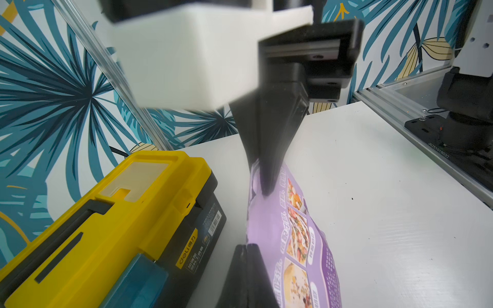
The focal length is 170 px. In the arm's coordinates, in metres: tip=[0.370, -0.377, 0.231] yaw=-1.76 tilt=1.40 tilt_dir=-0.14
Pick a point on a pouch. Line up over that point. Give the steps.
Pouch: at (294, 240)
Where the gripper would land: below the image
Error right in the image ≈ 0.025 m
Error up in the image ≈ 0.027 m
Image right, in the arm's axes = (cos(yaw), sin(yaw)) = (cos(-1.76), sin(-1.76)) = (-0.188, -0.982)
Image up, in the arm's axes = (-sin(yaw), cos(yaw)) = (0.982, -0.188)
Move = error right × image right + error up × image up = 0.025 × (-0.188, -0.982) + 0.027 × (0.982, -0.188) = (0.022, -0.030) m
Goal = tip + move = (0.370, -0.377) + (0.022, -0.030) = (0.392, -0.407) m
Length of the move = √(0.022² + (-0.030)²) = 0.037 m
Lined up already (within 0.02 m)? 0.037 ≥ 0.02, so no
